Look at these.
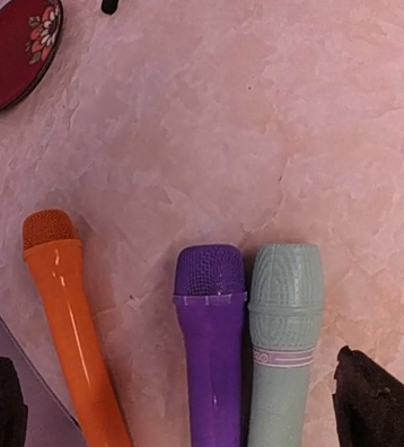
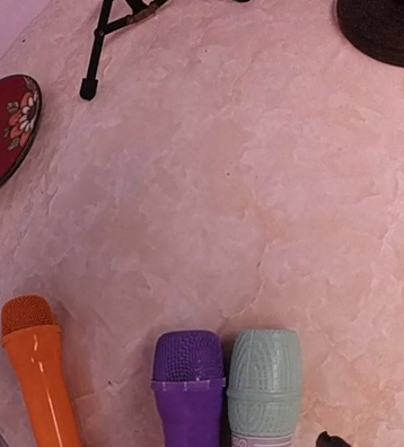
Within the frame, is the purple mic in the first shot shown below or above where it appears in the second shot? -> above
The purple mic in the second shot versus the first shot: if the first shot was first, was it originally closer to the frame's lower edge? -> no
